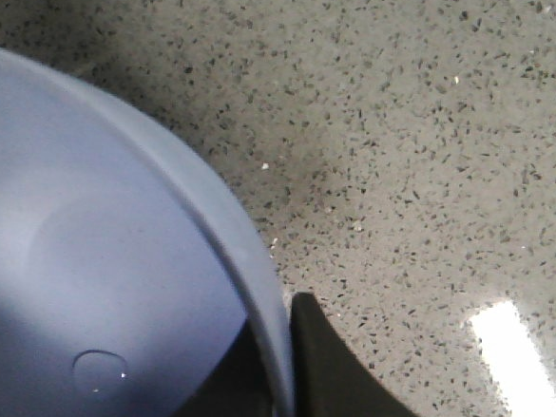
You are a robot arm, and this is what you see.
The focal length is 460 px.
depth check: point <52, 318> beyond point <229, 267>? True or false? True
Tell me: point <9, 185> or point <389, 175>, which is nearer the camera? Point <9, 185>
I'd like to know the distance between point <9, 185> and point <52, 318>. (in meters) 0.042 m
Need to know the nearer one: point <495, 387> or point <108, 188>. Point <108, 188>
